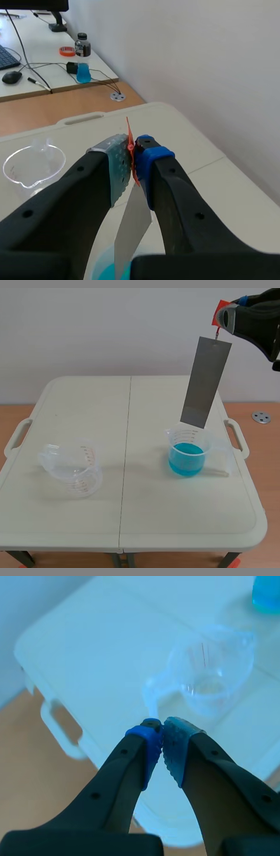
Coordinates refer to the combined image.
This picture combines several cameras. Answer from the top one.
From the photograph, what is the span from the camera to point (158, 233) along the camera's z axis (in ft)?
1.352

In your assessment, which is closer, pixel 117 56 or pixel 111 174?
pixel 111 174

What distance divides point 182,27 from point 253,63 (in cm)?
29.4

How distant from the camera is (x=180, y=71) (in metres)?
0.821

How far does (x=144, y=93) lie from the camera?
1.063 metres

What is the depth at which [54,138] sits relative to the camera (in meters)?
0.548

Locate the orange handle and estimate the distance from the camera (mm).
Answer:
[132, 150], 127 mm

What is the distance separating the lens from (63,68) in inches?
46.76

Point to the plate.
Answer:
[133, 230]

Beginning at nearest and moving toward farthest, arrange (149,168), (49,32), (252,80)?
(149,168) < (252,80) < (49,32)

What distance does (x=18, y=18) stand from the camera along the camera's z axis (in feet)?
5.189

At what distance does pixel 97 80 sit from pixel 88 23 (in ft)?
1.525

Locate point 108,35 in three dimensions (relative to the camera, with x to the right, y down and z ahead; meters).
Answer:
(-0.162, -0.547, 1.195)

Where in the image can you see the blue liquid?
(102, 275)

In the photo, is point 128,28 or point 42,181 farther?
point 128,28

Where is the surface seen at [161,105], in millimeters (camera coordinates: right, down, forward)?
(67, -106, 698)

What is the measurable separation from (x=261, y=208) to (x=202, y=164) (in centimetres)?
15.8

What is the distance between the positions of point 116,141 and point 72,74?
3.715ft

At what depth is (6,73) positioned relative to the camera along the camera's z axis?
1091 millimetres

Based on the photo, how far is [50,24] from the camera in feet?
5.019
